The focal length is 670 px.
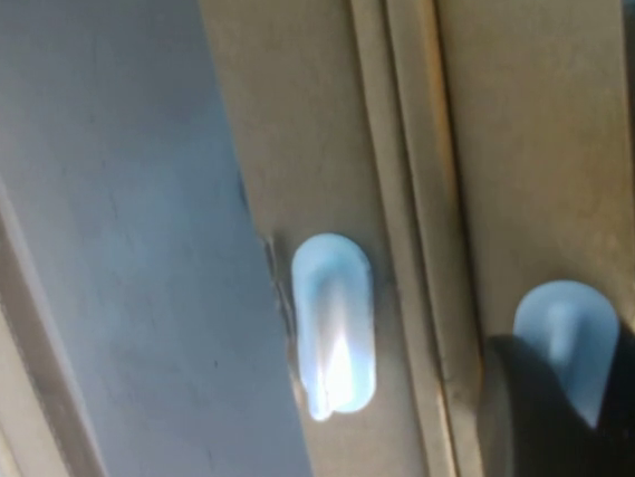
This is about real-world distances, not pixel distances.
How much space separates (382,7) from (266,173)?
0.115 feet

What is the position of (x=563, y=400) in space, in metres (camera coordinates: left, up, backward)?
(-0.033, -0.022, -0.090)

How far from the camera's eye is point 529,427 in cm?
8.4

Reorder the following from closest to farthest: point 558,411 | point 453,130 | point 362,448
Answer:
point 558,411 → point 453,130 → point 362,448

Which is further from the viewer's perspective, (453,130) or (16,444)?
(16,444)

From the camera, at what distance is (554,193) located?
10.5 centimetres

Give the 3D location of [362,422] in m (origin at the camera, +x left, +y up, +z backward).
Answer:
(-0.009, -0.037, -0.133)

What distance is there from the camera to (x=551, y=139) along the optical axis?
0.336 ft

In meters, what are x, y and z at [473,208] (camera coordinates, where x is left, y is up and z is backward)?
(-0.025, 0.005, -0.111)

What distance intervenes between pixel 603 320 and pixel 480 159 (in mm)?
31

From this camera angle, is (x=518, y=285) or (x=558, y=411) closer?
(x=558, y=411)

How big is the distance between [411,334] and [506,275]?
20 millimetres

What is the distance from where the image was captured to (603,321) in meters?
0.105

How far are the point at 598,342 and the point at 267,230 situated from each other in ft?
0.194

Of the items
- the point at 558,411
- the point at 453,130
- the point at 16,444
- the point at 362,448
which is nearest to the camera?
the point at 558,411

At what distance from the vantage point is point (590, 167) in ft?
0.333

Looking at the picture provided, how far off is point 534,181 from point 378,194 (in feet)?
0.081

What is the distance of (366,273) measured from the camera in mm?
119

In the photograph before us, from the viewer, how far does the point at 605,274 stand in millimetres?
106

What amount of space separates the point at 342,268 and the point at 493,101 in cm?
3.7

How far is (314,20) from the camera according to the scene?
10.7 cm

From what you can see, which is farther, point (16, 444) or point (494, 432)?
point (16, 444)

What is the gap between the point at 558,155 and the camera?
0.337 feet
